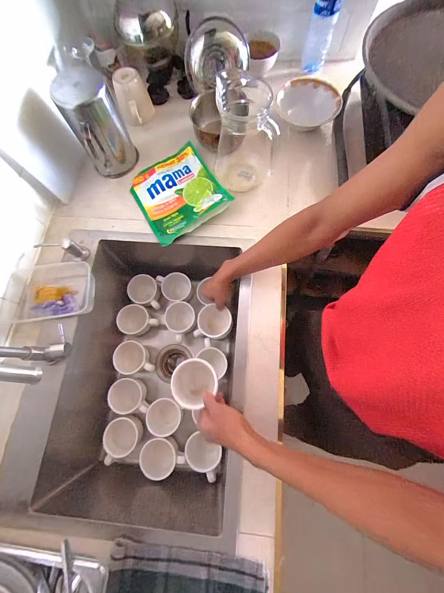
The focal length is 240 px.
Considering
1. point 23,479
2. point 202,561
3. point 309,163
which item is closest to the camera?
point 202,561

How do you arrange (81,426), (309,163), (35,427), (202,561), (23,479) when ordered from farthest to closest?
(309,163)
(81,426)
(35,427)
(23,479)
(202,561)

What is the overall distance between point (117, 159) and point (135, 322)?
1.411 feet

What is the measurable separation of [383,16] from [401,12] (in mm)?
52

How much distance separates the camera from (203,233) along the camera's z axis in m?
0.58

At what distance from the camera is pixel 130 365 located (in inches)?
26.67

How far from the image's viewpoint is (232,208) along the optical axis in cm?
58.9

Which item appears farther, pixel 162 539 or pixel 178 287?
pixel 178 287

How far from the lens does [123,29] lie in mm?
570

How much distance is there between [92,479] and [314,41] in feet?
4.15

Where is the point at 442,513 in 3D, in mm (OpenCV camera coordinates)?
(218, 215, 237)

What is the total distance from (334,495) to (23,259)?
68.8cm

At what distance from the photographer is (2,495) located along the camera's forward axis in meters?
0.48

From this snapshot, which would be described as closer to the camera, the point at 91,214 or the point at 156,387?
the point at 91,214

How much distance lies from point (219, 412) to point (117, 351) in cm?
38.9

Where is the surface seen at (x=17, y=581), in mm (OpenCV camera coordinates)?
(-318, 442, 371)

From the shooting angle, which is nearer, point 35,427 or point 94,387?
point 35,427

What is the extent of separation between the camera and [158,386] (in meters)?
0.73

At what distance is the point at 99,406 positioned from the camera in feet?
2.27

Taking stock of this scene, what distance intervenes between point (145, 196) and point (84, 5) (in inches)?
17.48

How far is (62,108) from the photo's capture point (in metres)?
0.47

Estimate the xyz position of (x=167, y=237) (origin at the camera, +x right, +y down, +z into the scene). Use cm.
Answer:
(-13.0, -14.2, 57.4)

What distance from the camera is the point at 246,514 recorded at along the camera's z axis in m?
0.44
